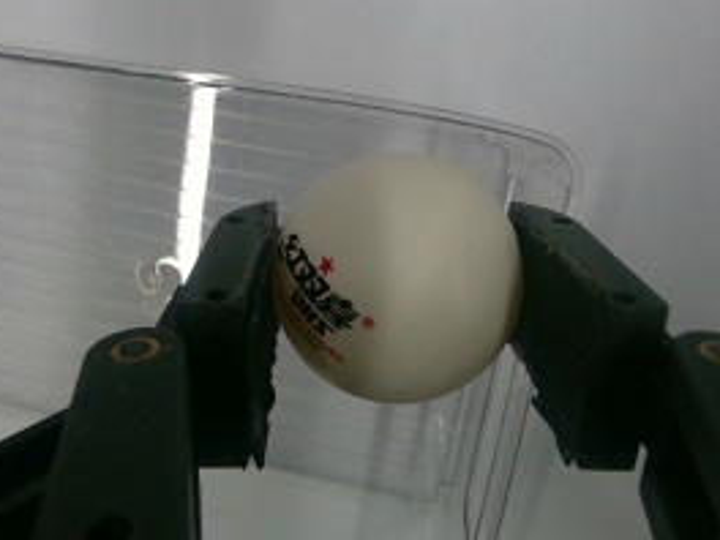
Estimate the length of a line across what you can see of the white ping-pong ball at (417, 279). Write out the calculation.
Real size ≈ 3.3 cm
Opposite edges: (276, 279), (522, 279)
Apparent size = 522 − 276 = 246 px
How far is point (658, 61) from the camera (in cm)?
19.2
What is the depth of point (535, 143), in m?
0.203
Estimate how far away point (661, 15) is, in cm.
18.9
